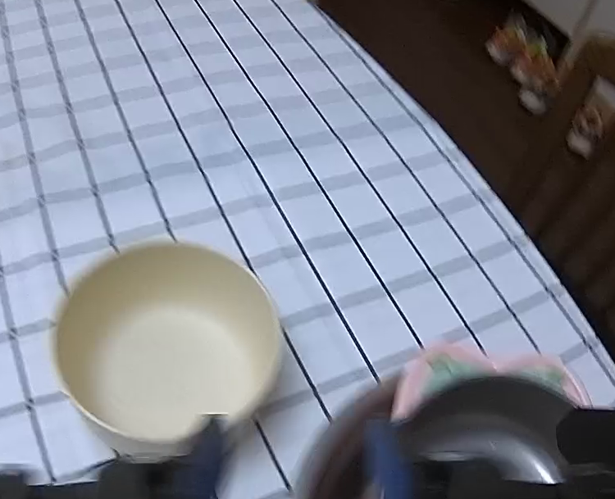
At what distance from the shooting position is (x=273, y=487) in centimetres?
30.2

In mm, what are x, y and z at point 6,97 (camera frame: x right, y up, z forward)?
(-243, 127, 447)

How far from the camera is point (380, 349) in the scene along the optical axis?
367 millimetres

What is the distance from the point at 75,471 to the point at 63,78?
1.078ft

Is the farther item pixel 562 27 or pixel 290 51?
pixel 562 27

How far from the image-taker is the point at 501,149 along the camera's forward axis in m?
1.737

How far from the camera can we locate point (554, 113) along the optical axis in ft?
2.614

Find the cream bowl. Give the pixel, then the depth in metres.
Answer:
(166, 347), 0.341 metres

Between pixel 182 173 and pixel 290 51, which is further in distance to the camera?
pixel 290 51

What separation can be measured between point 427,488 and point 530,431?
214mm

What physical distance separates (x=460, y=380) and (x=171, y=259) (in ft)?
0.526

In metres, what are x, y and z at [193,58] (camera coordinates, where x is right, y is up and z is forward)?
(-0.099, 0.168, 0.514)

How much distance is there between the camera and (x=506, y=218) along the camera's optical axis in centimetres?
45.9

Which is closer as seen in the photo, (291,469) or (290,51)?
(291,469)

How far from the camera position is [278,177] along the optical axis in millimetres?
441

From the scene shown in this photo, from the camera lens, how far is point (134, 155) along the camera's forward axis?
430mm

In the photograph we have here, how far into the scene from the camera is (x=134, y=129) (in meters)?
0.447

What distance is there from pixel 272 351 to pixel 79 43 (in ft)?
1.211
